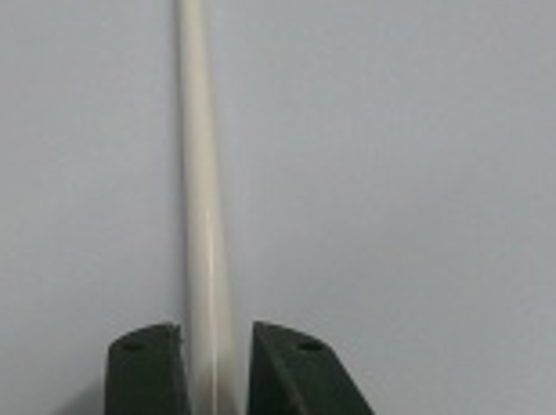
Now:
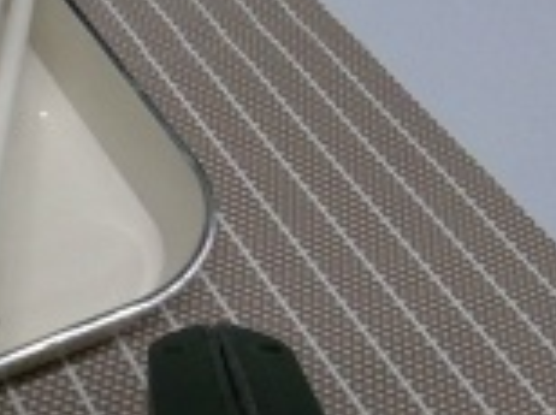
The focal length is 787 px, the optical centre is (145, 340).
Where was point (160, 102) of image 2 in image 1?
out of view
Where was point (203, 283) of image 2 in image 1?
out of view
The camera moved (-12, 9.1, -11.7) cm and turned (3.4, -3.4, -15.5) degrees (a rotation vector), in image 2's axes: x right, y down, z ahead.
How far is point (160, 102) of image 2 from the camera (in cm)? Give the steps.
Match in image 1: out of view, so can't triangulate
Estimated depth ≈ 21.2 cm
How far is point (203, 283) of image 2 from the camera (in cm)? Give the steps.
Match in image 1: out of view, so can't triangulate
Estimated depth ≈ 18.0 cm
